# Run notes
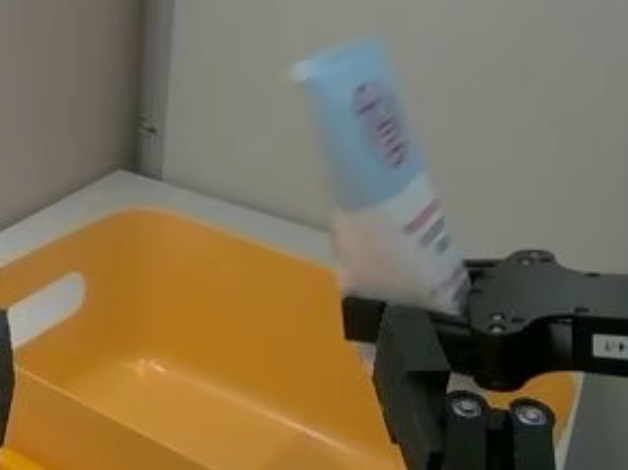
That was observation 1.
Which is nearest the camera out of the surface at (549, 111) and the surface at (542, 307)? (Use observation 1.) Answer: the surface at (542, 307)
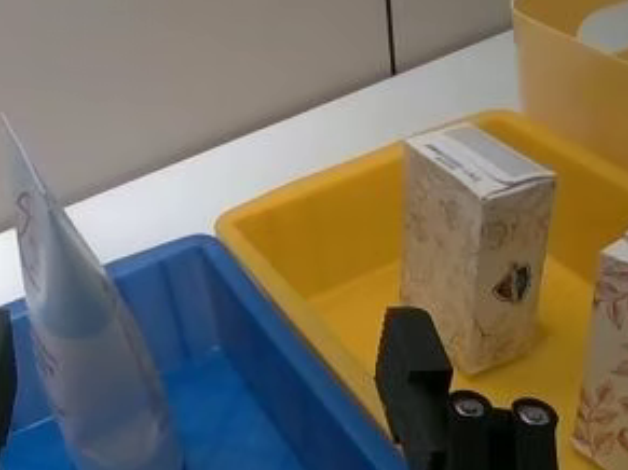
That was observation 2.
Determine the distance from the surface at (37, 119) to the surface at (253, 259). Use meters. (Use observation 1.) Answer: approximately 0.336 m
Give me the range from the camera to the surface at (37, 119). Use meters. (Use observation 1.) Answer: approximately 0.779 m
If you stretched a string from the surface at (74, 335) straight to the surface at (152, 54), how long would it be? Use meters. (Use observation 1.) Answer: approximately 0.448 m
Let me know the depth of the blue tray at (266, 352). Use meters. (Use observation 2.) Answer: approximately 0.359 m
